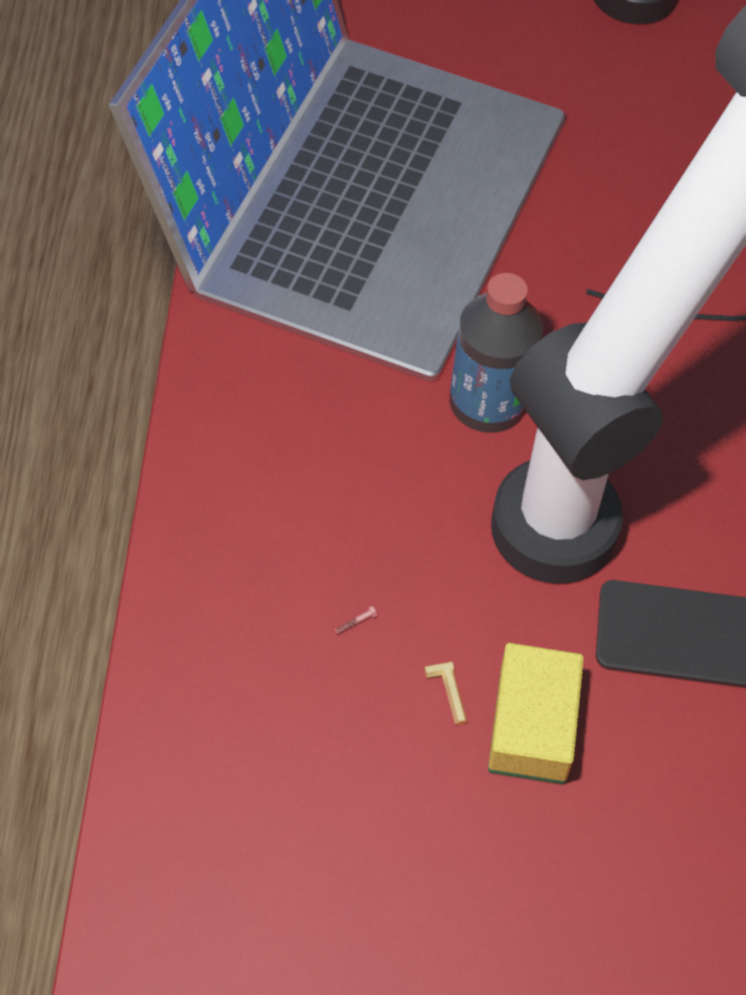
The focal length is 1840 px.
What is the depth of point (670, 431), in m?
1.509
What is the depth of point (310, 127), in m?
1.654
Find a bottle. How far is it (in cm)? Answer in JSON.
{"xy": [492, 355], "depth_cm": 141.4}
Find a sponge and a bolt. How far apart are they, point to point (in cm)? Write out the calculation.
Sponge: pixel (535, 714), depth ~ 132.0 cm
Bolt: pixel (356, 620), depth ~ 139.5 cm
Gap across the image ~ 14.3 cm
Depth gap = 139.5 - 132.0 = 7.5 cm
Distance = sqrt(gap across the image**2 + depth gap**2) = sqrt(14.3**2 + 7.5**2) = 16.1 cm
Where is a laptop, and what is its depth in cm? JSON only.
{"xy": [327, 175], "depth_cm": 162.5}
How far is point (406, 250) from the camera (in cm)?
158.3
